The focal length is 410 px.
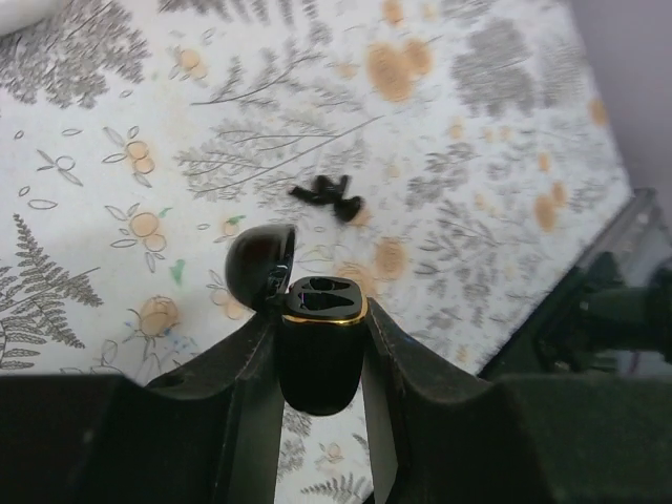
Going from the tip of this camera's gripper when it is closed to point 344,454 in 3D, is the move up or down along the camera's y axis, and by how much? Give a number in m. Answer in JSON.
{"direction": "down", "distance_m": 0.098}

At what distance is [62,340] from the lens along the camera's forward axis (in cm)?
17.1

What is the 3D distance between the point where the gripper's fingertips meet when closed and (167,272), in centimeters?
9.1

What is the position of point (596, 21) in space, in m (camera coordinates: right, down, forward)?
(0.353, -0.307, 0.533)

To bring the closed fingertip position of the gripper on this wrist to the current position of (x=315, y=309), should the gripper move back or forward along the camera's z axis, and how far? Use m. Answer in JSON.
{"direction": "back", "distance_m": 0.032}

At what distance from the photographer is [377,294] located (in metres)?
0.27

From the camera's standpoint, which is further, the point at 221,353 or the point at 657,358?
the point at 657,358

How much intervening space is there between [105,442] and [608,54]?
0.70 m

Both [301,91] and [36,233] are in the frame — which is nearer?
[36,233]

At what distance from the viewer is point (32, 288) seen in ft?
0.55

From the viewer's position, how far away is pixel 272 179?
0.783 feet

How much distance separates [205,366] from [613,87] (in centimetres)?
67.0

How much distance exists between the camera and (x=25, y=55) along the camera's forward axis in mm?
177

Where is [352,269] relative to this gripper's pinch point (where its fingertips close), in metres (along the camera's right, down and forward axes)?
(0.017, -0.009, 0.113)

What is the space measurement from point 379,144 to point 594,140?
371 mm

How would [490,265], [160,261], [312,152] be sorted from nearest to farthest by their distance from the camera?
[160,261]
[312,152]
[490,265]

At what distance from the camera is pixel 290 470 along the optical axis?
220 mm

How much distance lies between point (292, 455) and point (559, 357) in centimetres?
28.3

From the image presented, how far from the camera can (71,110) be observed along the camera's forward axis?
18.4 cm

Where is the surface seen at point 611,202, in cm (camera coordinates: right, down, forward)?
(35.5, -6.7, 50.9)

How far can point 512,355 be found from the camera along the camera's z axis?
0.34 m

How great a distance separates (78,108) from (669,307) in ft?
1.47

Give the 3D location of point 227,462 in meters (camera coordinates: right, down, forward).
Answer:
(-0.014, 0.029, 0.057)

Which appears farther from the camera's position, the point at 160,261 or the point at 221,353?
the point at 160,261

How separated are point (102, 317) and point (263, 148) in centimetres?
12.3

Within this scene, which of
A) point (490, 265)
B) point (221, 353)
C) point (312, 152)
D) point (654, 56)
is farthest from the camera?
point (654, 56)

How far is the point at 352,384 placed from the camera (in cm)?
11.5
